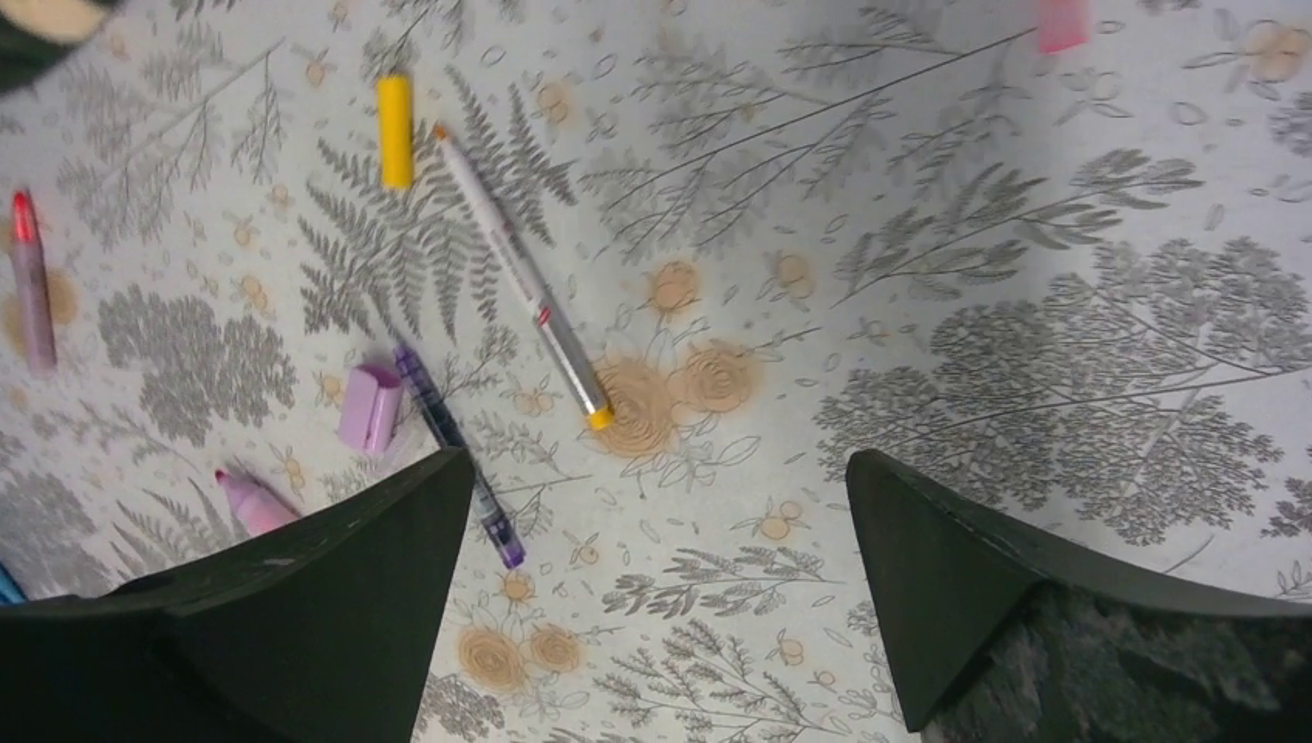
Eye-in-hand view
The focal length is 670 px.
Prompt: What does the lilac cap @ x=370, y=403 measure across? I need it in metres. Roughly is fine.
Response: 0.02 m

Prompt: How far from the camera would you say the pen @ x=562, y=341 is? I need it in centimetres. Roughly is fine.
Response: 27 cm

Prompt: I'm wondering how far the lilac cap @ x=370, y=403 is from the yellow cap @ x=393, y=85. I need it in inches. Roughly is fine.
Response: 5 in

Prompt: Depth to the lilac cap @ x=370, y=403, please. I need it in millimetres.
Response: 297 mm

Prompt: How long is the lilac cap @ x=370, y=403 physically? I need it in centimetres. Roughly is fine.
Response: 4 cm

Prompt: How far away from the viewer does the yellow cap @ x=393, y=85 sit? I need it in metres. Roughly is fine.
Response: 0.25 m

